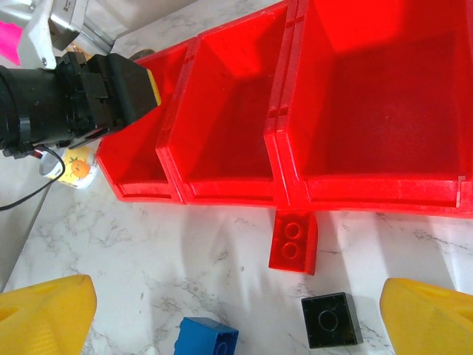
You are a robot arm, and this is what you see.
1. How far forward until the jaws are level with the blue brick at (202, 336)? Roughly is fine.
Measured along the approach axis, the fingertips are short of the blue brick at (202, 336) by 0.09 meters.
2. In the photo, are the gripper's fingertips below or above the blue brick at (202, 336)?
The gripper's fingertips appear above the blue brick at (202, 336) in the photo.
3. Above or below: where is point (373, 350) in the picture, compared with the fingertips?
Point (373, 350) appears below the fingertips in the picture.
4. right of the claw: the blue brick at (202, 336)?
No.
